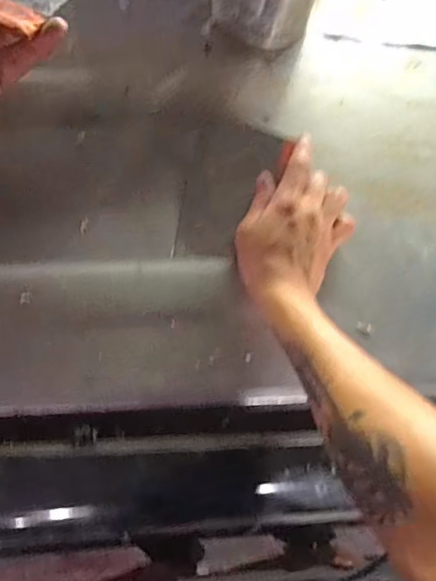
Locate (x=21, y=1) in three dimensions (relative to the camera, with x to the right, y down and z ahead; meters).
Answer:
(-0.115, -0.167, 0.301)

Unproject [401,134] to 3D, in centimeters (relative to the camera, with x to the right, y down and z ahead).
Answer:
(18.5, -15.9, 56.7)

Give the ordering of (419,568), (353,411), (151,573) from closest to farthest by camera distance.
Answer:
(419,568) → (353,411) → (151,573)

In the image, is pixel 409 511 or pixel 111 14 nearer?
pixel 409 511

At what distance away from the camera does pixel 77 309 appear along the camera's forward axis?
18.13 inches

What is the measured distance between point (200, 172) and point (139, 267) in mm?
109

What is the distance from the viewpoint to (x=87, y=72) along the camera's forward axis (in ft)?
1.711

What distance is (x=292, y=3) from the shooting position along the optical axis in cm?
53.7

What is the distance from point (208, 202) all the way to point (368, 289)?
0.177 m

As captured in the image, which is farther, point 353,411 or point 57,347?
point 57,347

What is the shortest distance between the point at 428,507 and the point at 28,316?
1.112 ft

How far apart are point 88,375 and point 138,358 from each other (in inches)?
1.90

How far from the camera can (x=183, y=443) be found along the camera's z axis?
47.1cm

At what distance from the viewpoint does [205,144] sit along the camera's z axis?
20.02 inches

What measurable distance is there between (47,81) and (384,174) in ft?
1.136

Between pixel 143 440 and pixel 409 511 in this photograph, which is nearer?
pixel 409 511

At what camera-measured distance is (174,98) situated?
520 millimetres

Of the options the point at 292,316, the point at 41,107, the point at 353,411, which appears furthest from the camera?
the point at 41,107

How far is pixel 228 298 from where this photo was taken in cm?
48.1

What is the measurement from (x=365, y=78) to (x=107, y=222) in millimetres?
317

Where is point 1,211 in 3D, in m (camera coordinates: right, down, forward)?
(-0.199, -0.072, 0.461)

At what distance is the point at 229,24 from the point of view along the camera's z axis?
570 mm

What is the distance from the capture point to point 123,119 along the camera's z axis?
1.686 ft
